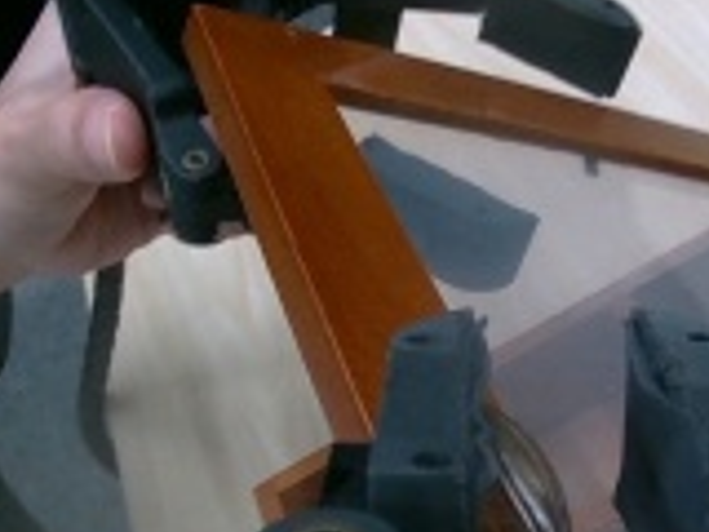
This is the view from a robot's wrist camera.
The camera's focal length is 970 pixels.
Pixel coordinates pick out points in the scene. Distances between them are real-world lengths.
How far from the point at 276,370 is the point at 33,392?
128.1 cm.
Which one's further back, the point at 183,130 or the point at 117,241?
The point at 117,241.
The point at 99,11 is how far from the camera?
21.5 cm.
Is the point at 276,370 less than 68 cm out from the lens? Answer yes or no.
Yes.
